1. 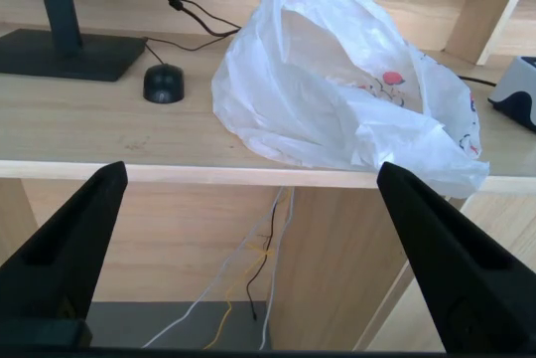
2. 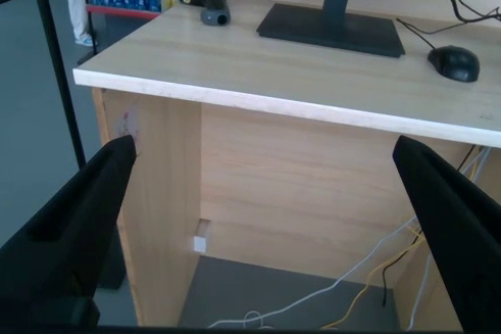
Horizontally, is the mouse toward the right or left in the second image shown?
right
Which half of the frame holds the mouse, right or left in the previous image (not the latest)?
left
